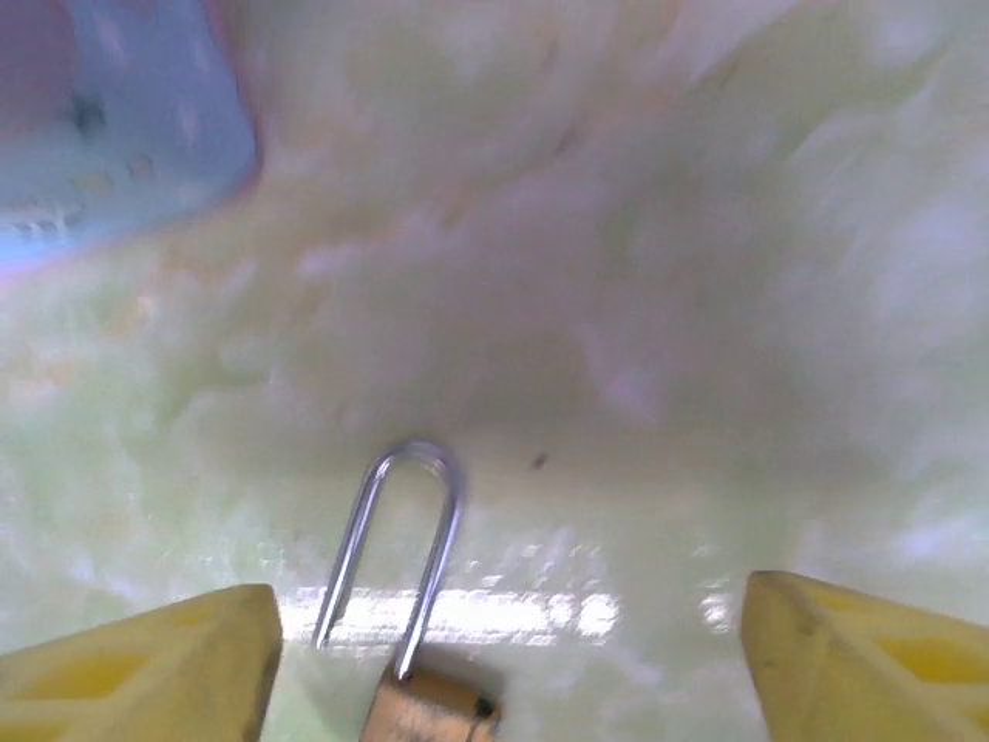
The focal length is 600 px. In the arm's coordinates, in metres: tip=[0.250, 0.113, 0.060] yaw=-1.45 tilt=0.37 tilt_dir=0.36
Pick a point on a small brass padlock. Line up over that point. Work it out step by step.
Small brass padlock: at (421, 704)
Spot straight below the gripper: (528, 512)
Offset right in the picture ≈ -0.026 m
Offset up in the picture ≈ -0.044 m
Picture right, in the arm's axes = (cos(yaw), sin(yaw)) = (cos(-1.45), sin(-1.45)) = (0.121, -0.993)
Picture up, in the arm's axes = (-sin(yaw), cos(yaw)) = (0.993, 0.121)
Move = offset right × picture right + offset up × picture up = -0.026 × (0.121, -0.993) + (-0.044) × (0.993, 0.121) = (-0.047, 0.020) m
Target = tip + move = (0.250, 0.113) + (-0.047, 0.020) = (0.203, 0.133) m
Length of the move = √((-0.047)² + 0.020²) = 0.051 m
Lined up already (within 0.02 m)? 0.051 ≥ 0.02, so no
